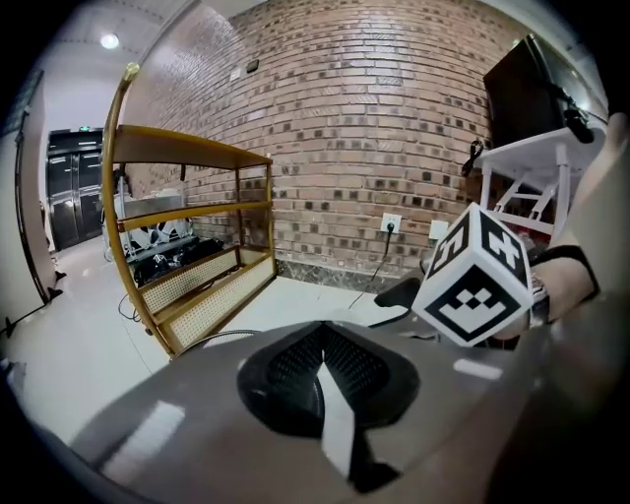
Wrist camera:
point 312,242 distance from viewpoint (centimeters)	80.5
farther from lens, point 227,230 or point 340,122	point 227,230
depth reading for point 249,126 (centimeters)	67.8
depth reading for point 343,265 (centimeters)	79.7
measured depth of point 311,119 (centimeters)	59.2
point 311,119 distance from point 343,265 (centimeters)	77.0
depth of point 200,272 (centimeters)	64.1
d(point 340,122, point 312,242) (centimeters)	61.9
